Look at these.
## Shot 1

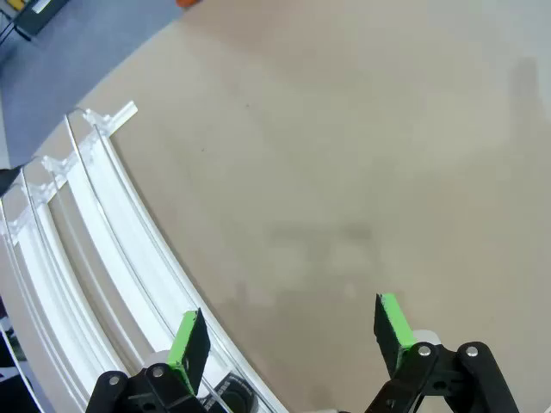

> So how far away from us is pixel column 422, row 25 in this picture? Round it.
10 inches.
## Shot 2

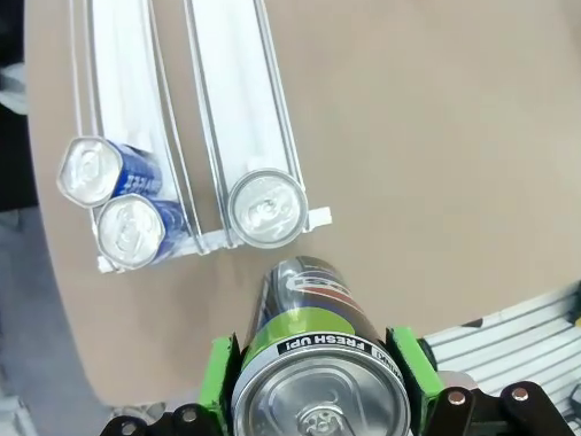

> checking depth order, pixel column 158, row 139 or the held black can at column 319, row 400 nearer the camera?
The held black can at column 319, row 400.
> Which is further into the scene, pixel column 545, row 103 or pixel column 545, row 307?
Pixel column 545, row 307.
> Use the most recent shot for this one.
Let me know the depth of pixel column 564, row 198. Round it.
18 inches.
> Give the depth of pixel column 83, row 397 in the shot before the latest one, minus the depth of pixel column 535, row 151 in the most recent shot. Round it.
-8 inches.
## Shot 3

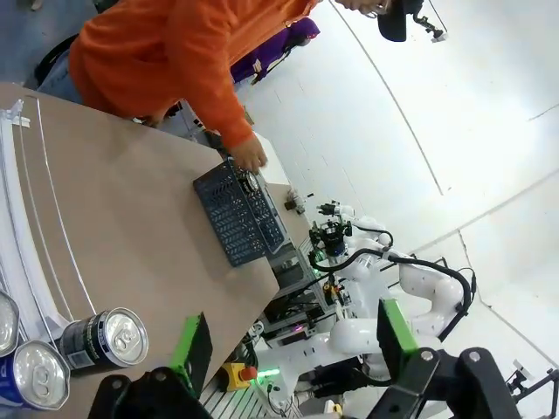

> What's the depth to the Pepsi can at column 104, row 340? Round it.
9 inches.
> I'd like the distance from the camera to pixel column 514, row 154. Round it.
139 inches.
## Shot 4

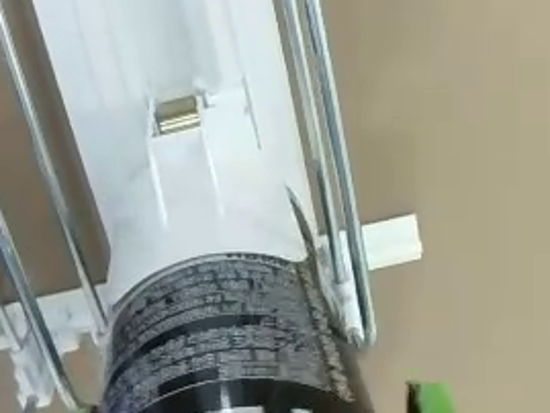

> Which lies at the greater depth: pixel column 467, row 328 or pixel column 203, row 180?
Pixel column 467, row 328.
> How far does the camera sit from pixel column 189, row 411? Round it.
5 inches.
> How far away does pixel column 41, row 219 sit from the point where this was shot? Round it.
9 inches.
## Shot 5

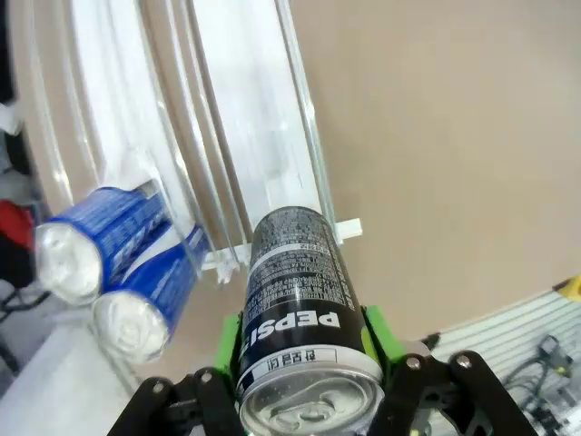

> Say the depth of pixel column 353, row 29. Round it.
10 inches.
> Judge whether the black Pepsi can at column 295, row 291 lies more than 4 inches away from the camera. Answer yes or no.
Yes.
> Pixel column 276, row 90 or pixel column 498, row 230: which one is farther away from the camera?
Pixel column 498, row 230.
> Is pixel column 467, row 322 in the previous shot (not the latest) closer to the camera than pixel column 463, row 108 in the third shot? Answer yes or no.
Yes.
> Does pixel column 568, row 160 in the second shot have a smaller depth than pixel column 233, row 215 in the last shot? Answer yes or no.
No.
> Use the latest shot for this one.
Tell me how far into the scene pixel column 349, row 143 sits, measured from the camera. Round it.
11 inches.
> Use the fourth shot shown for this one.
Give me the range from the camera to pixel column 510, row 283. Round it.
10 inches.
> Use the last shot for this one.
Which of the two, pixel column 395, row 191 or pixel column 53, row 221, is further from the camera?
Pixel column 395, row 191.
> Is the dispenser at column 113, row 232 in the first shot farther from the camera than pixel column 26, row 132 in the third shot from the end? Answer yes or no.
No.
